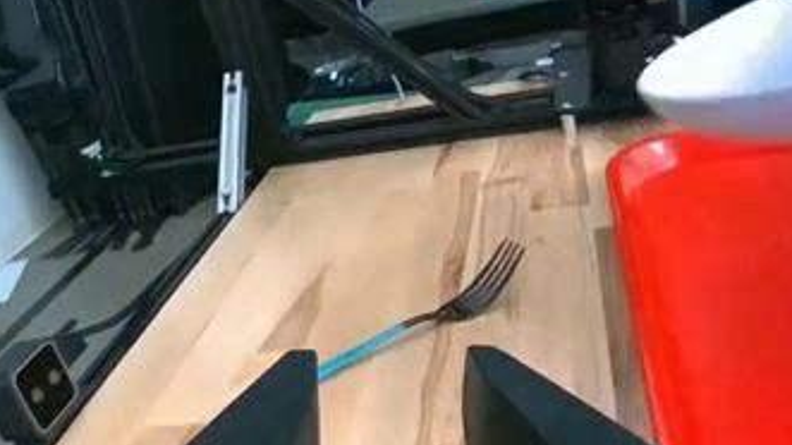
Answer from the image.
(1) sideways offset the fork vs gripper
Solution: right 9.0 centimetres
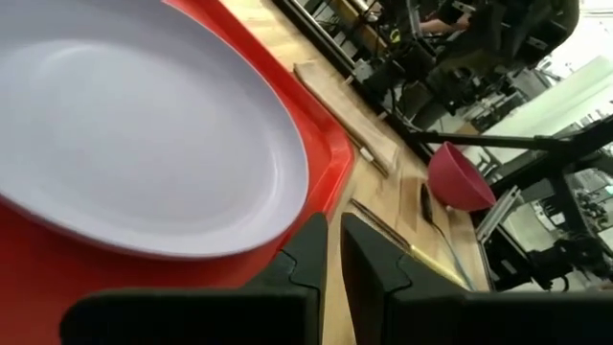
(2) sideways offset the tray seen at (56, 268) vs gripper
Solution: left 13.3 centimetres
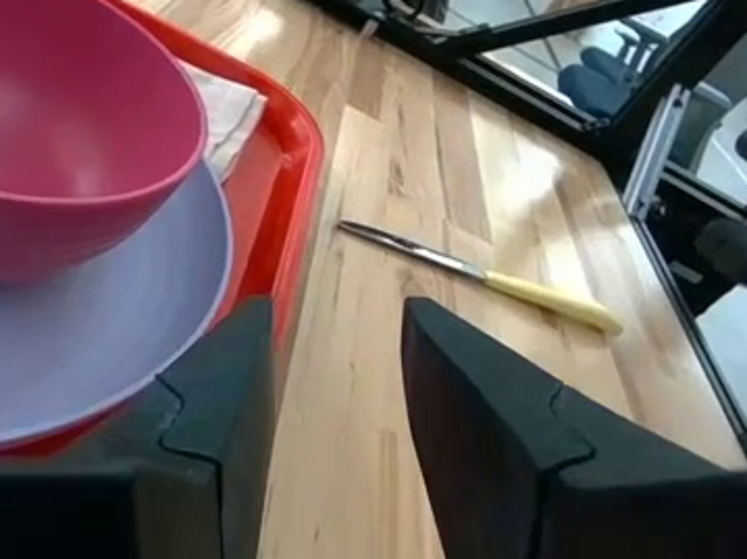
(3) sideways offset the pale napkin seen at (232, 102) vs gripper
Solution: left 4.7 centimetres
